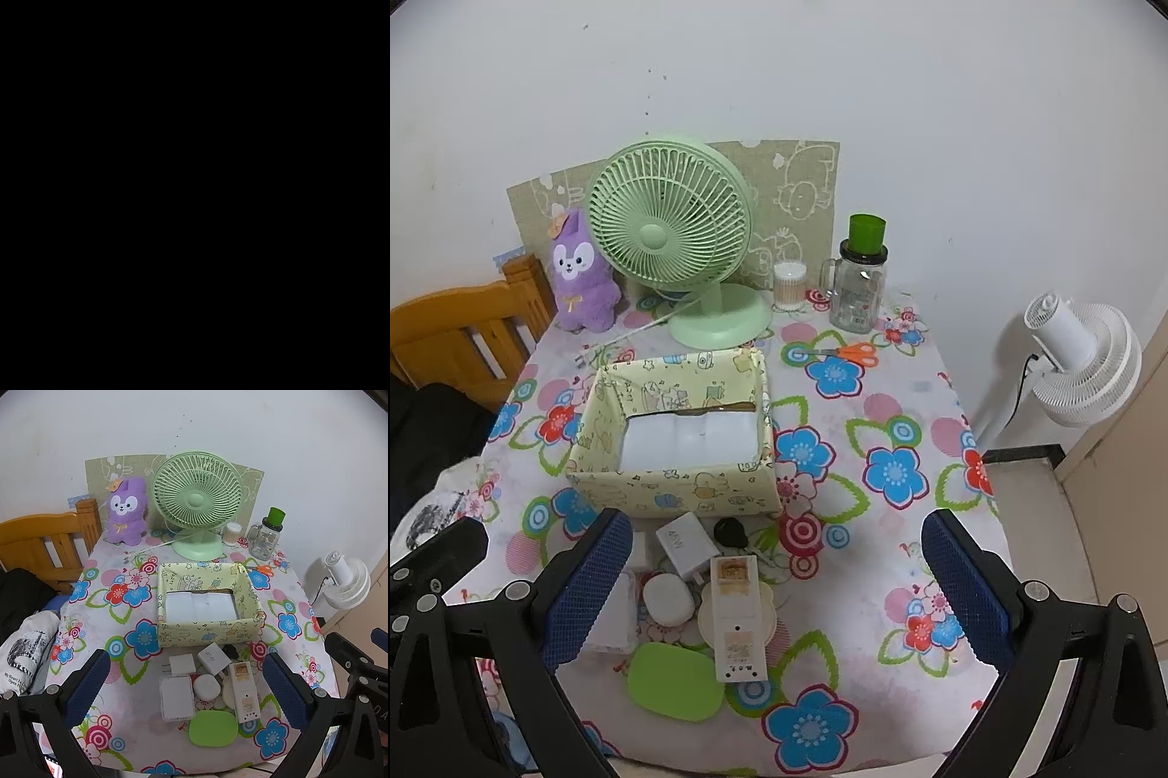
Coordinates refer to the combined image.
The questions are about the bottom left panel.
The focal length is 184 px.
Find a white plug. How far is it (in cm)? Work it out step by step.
Pixel: (182, 663)
Edge pixels: (181, 654), (184, 674)
Size in the image = sqrt((184 - 181)^2 + (674 - 654)^2) = 20 px
Physical size: about 3.8 cm
Depth = focal length * physical size / size in the image = 184 * 3.8 / 20 = 35.0 cm
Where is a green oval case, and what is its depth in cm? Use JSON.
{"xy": [213, 728], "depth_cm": 27.1}
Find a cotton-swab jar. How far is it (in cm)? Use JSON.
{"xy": [233, 533], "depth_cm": 58.6}
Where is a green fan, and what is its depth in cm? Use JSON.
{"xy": [198, 504], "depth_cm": 36.9}
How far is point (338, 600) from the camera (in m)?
0.621
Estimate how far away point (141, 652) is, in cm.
36.0
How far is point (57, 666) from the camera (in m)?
0.308
